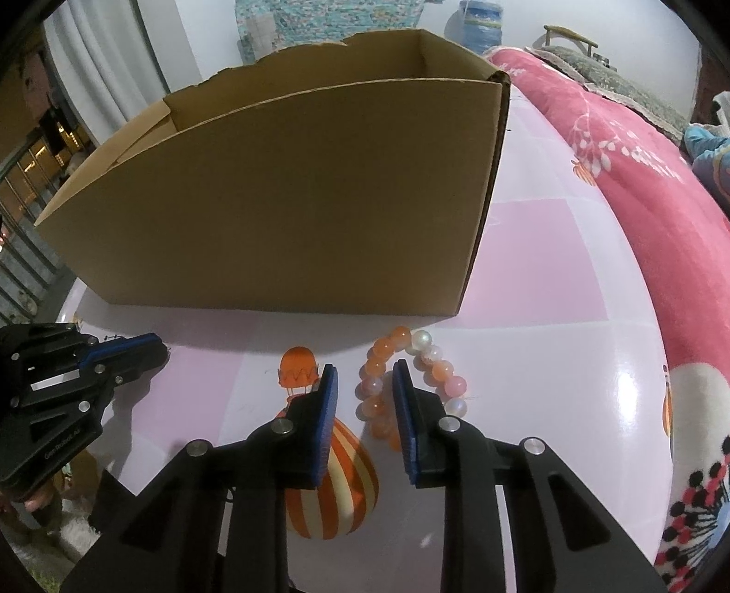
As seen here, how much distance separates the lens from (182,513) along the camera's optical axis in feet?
0.14

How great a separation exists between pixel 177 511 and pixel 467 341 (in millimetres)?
133

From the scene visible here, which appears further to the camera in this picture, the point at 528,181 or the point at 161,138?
the point at 161,138

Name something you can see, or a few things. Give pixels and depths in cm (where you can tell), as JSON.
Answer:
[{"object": "beaded bracelet", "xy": [414, 367]}, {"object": "pink floral blanket", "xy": [634, 150]}, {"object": "glossy pink table", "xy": [542, 256], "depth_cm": 14.2}]

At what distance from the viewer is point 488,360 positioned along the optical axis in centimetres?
12.3

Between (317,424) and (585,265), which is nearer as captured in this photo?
(317,424)

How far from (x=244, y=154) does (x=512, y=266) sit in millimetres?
142

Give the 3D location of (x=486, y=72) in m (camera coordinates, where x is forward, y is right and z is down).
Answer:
(0.051, 0.031, -0.057)

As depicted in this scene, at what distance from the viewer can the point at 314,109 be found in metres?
0.06

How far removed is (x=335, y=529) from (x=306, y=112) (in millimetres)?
149

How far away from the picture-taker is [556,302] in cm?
12.5

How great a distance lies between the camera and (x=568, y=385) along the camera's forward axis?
0.10 m

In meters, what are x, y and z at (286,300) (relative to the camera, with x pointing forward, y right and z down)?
(0.143, -0.041, 0.002)

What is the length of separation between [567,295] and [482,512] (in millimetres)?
124

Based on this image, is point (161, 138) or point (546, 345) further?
point (161, 138)

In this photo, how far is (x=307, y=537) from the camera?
90 mm

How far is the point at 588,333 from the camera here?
0.358ft

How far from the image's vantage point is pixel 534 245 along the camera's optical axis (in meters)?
0.15
